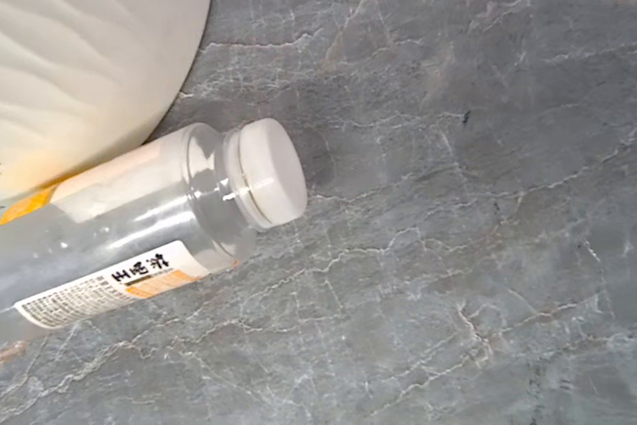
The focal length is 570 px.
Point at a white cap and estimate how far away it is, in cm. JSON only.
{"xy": [270, 180], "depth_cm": 21.3}
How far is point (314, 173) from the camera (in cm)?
25.6
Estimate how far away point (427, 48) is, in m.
0.247
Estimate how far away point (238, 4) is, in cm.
28.3
